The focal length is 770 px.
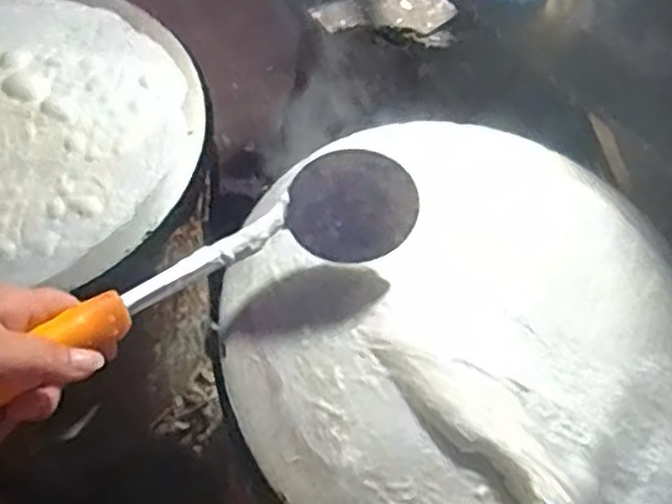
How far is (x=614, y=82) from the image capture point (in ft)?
2.397

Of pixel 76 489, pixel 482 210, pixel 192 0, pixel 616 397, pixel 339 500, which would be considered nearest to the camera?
pixel 339 500

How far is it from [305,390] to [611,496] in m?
0.209

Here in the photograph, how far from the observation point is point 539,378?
570mm

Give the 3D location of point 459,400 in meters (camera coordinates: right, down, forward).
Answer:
(0.081, 0.096, 0.542)

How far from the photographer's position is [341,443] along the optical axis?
0.538 m

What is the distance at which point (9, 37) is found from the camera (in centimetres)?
72.0

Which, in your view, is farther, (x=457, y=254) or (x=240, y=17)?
(x=240, y=17)

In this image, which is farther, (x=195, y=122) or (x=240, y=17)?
(x=240, y=17)

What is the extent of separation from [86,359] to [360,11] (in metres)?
0.501

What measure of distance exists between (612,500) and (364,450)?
0.163m

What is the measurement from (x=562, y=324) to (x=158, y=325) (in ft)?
1.321

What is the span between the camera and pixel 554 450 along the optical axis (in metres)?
0.548

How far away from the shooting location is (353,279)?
58.7 centimetres

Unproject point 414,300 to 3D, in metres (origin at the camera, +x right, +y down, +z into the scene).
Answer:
(0.057, 0.033, 0.591)

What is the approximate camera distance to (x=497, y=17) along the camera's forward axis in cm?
77.0

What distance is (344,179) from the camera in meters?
0.556

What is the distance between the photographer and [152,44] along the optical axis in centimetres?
72.2

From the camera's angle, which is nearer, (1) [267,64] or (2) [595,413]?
(2) [595,413]

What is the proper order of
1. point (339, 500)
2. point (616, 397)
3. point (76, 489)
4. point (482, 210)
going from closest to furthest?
1. point (339, 500)
2. point (616, 397)
3. point (482, 210)
4. point (76, 489)

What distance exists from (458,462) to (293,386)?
119 millimetres

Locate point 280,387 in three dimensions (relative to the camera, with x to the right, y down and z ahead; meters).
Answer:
(-0.039, 0.091, 0.554)

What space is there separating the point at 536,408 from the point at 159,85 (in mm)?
417
